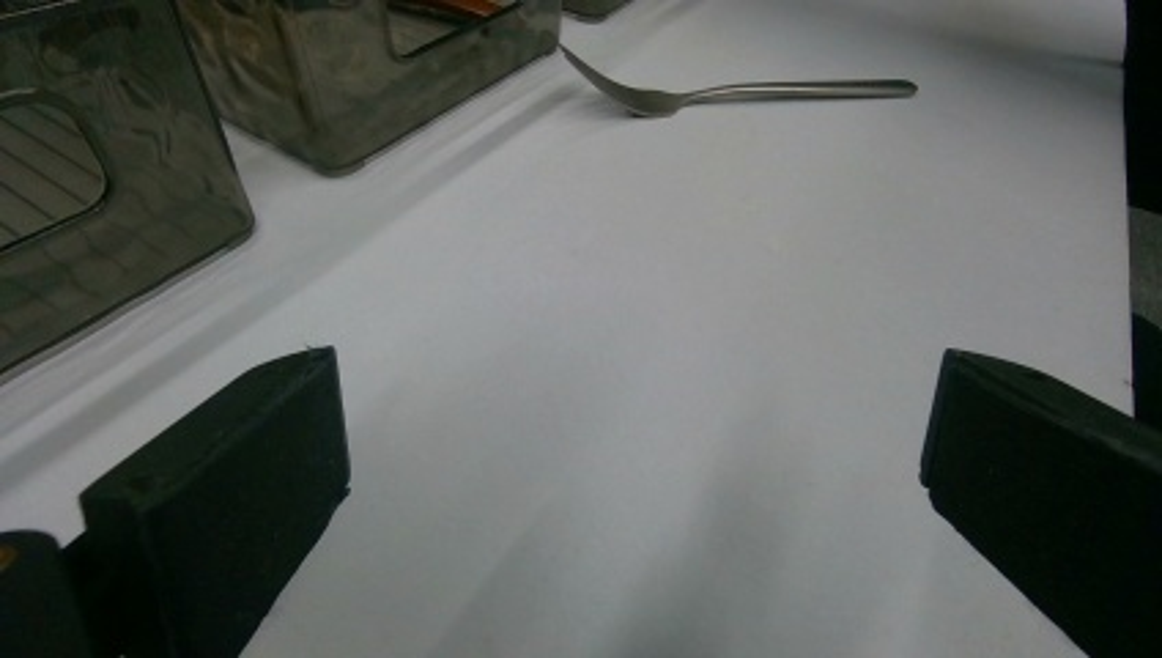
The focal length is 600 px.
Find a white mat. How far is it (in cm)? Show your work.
Pixel: (659, 316)
Endpoints: (97, 329), (1127, 329)
Span in pixels = 1127 - 97 = 1030 px
Physical span ≈ 32.5 cm
Distance from the camera = focal length * physical span / span in pixels = 600 * 32.5 / 1030 = 18.9 cm
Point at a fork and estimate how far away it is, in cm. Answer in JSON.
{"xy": [741, 91], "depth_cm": 28.4}
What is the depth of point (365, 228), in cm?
20.3
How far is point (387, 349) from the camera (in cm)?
17.1
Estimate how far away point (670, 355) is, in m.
0.18
